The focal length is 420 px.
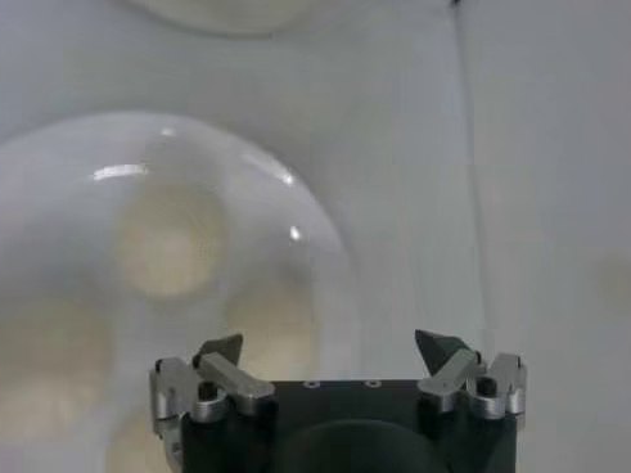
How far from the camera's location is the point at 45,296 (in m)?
0.27

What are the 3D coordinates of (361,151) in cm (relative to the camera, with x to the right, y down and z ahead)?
(4.6, -8.5, 42.4)

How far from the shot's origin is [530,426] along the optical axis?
44.5cm

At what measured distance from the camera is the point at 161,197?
314 mm

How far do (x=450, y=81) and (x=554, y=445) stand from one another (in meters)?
0.41

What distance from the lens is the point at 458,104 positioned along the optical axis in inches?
19.74

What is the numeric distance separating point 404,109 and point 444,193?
0.10 m

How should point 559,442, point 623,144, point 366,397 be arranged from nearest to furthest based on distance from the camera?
point 366,397, point 623,144, point 559,442

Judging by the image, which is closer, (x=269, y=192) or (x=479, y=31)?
(x=269, y=192)

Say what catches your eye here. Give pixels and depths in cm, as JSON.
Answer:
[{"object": "baozi", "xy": [171, 240], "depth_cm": 31.7}, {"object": "plate", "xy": [329, 251], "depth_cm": 36.2}]

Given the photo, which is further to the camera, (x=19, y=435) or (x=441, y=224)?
(x=441, y=224)

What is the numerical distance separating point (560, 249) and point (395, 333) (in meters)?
0.18

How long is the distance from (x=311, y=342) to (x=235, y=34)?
275 millimetres

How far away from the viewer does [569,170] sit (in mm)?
414

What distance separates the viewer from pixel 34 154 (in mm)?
264

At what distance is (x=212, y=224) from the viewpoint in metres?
0.33

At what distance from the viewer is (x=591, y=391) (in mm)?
394

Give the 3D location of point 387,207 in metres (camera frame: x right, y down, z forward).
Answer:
(0.073, -0.029, 0.430)
